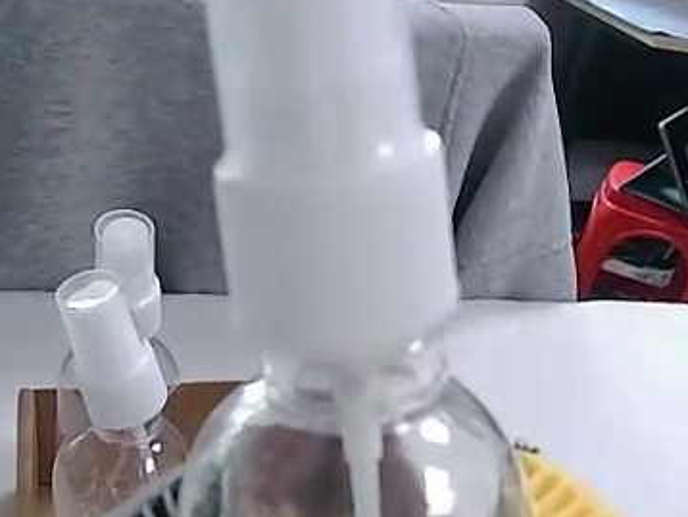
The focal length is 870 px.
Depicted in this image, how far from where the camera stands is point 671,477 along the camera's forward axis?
0.502m

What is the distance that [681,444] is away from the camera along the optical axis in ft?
1.742

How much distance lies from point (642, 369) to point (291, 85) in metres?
0.539

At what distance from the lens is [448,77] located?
0.571m

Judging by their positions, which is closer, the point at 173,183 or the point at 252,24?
the point at 252,24

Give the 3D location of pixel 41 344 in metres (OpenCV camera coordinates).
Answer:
(-0.180, 0.051, 0.513)

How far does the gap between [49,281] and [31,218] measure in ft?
0.153

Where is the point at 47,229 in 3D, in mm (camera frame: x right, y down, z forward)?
(-192, -19, 561)

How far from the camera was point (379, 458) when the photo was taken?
0.393 ft

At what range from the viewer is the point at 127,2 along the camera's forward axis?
0.502 meters

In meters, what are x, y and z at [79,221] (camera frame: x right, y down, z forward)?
(-0.172, -0.024, 0.563)

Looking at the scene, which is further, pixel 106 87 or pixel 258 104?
pixel 106 87

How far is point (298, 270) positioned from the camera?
0.371ft

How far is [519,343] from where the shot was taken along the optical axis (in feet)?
1.980

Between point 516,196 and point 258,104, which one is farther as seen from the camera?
point 516,196

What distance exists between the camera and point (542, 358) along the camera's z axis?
23.24 inches

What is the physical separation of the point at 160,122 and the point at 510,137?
243mm

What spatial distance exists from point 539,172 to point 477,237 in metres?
0.066

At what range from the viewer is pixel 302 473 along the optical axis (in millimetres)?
122

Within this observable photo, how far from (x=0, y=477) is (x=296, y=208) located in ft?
1.220

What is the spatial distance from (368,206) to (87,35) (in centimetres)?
43.7
